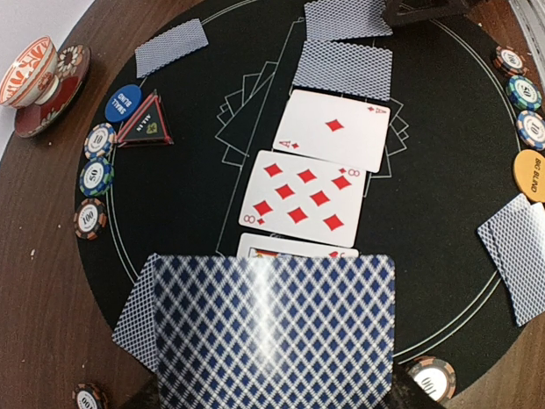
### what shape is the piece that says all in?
it's a triangle.

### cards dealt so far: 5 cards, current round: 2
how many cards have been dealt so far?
5 cards have been dealt so far.

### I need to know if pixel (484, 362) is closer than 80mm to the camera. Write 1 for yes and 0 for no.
0

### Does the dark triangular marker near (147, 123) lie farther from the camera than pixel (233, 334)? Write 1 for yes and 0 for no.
1

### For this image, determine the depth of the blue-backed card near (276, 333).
64mm

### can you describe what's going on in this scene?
it looks like a poker game set up on a black mat over a wooden table. there are face-up cards in the middle, face-down cards around them and chips near the edges. a patterned card back fills the bottom of the view up close.

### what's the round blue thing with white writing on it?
a small blind button

